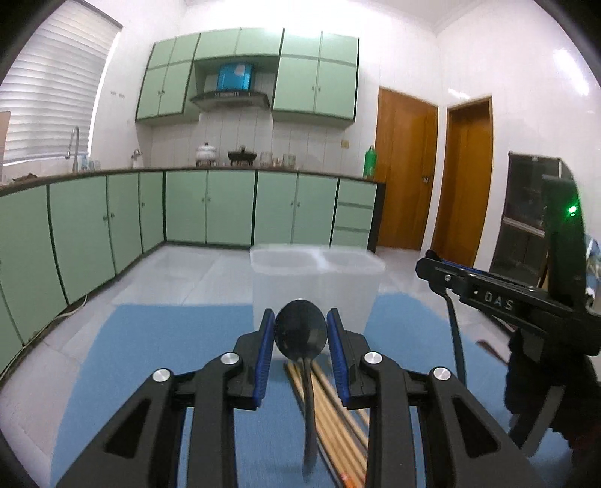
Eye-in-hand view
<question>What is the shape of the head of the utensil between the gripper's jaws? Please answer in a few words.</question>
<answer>Rounded oval</answer>
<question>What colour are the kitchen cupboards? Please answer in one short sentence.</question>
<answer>The kitchen cupboards are pale green.</answer>
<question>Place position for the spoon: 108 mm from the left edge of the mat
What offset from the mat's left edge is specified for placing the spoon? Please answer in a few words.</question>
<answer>108 mm</answer>
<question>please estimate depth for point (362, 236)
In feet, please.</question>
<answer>approximately 7 ft</answer>
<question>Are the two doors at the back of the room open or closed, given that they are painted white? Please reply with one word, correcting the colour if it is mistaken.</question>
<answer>Brown</answer>
